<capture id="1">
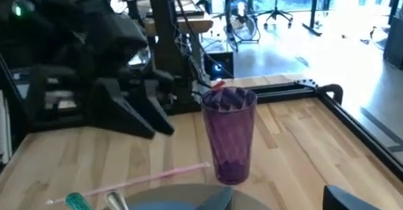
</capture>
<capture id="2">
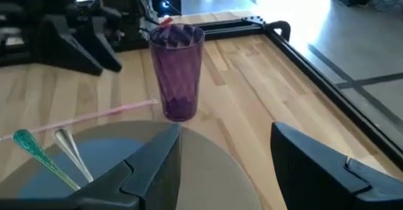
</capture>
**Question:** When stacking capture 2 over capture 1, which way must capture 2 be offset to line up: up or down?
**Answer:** down

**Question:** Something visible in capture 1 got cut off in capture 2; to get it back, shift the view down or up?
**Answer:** up

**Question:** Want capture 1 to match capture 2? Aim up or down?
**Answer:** down

